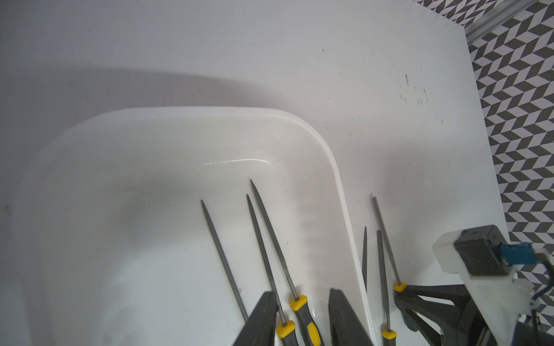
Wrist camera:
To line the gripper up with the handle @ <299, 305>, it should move 1.1 centimeters to the right and 10.0 centimeters down.
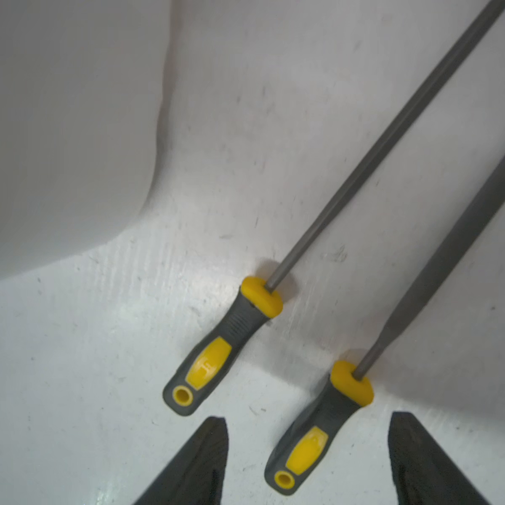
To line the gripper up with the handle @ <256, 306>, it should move 1.3 centimeters to the left and 3.2 centimeters up.
